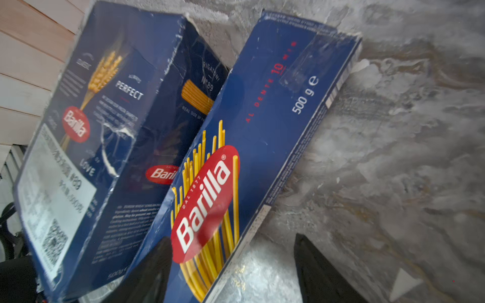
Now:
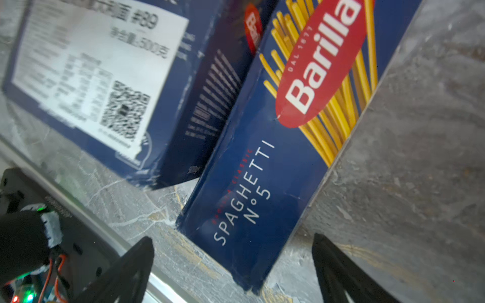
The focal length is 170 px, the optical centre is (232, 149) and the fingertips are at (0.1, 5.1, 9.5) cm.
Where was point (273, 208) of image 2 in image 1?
out of view
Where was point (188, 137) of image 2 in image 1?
[97, 263]
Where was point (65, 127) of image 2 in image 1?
[27, 238]
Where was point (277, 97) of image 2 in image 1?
[172, 229]
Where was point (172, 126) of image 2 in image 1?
[75, 264]
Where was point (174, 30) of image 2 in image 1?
[88, 194]
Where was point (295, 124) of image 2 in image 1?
[178, 260]
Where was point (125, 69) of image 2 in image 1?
[60, 212]
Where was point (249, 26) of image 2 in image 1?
[156, 176]
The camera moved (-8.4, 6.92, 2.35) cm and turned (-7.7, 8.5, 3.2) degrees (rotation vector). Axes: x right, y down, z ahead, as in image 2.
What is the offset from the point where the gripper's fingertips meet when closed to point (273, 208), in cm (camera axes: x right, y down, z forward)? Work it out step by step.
Same point in image 1: out of view, so can't triangulate
Estimated depth ≈ 9.7 cm
Right of the camera ≈ 2.3 cm
Down from the camera ≈ 3.2 cm
Offset = (right, down, depth) − fingertips = (2.3, 3.2, 9.7) − (0.1, 5.1, 9.5) = (2.2, -1.9, 0.2) cm
Would closing now pinch that exact spot? maybe
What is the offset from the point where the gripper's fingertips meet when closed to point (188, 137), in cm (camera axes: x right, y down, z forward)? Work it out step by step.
Same point in image 1: (97, 263)
Lens distortion: small
With the camera's turn undone = (97, 263) rotated by (7.7, -8.5, -3.2) degrees = (72, 253)
Disparity in x = 72 − 188 = -116 px
Pixels from centre = 72 − 232 = -160 px
Depth = (focal length × move right − pixels from centre × move ahead) ÷ disparity = (170 × (-8.4) − (-160) × 2.35) ÷ (-116) = (-1428 − (-376)) ÷ (-116) = -1052 ÷ (-116) = 9.1 cm
Right of the camera = (x − centre x) × depth ÷ focal length = (188 − 232) × 9.1 ÷ 170 = -2.4 cm
Down from the camera = (y − centre y) × depth ÷ focal length = (137 − 149) × 9.1 ÷ 170 = -0.6 cm
Offset = (right, down, depth) − fingertips = (-2.4, -0.6, 9.1) − (0.1, 5.1, 9.5) = (-2.5, -5.7, -0.4) cm
Would closing now pinch that exact spot? no
